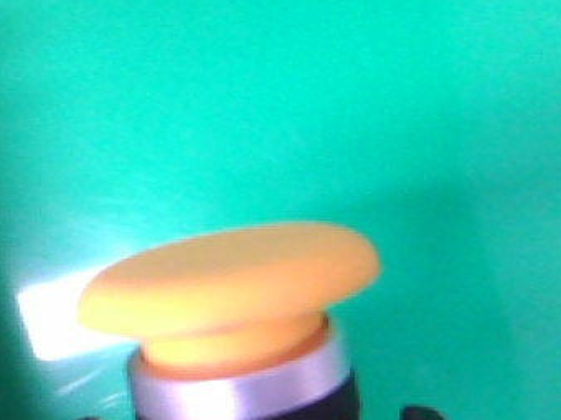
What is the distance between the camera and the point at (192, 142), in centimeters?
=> 19.0cm
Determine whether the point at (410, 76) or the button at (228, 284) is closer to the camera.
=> the button at (228, 284)
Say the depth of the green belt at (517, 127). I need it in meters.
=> 0.196m
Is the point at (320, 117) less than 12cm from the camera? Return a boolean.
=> false
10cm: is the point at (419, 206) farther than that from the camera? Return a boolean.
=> true
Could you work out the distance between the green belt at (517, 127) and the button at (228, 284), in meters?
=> 0.124m
